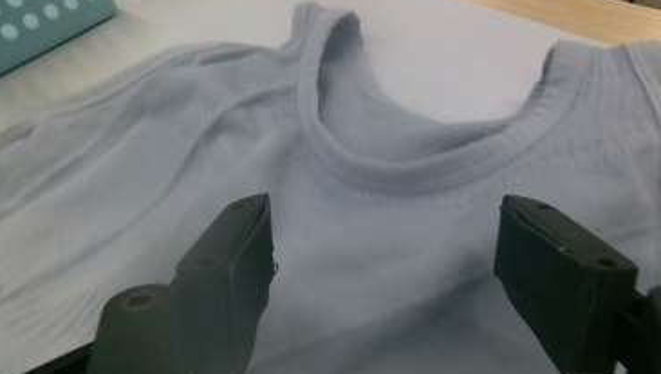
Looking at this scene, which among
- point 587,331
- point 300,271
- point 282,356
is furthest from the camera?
point 300,271

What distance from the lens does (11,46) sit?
0.277 meters

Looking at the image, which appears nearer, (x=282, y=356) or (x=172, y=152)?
(x=282, y=356)

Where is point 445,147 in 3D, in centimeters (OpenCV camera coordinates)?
(5.4, -1.9, 18.3)

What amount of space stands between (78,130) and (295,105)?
0.109 meters

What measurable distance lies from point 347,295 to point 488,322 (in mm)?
49

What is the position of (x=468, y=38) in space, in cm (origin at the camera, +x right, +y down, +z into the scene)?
(9.4, -10.0, 26.3)

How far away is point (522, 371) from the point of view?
0.119 m

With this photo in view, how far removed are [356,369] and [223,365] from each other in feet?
0.249

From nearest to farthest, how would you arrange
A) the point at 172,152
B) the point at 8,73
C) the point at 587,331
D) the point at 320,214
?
the point at 587,331 → the point at 320,214 → the point at 172,152 → the point at 8,73

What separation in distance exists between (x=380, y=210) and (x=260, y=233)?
0.300 ft

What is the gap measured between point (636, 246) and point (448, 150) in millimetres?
83

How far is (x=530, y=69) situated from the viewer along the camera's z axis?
0.239 m

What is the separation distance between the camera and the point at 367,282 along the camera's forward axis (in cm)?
14.4

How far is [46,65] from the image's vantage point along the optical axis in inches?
11.30

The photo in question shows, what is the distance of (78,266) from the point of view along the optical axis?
0.168 m

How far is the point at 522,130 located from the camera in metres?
0.180

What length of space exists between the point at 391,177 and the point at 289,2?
0.205 meters

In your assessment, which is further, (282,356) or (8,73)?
(8,73)

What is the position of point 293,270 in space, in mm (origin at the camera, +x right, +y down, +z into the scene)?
(-14, 32, 153)

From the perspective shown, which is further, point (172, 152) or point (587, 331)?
point (172, 152)

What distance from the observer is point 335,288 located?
143 mm

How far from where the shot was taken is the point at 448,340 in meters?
0.128
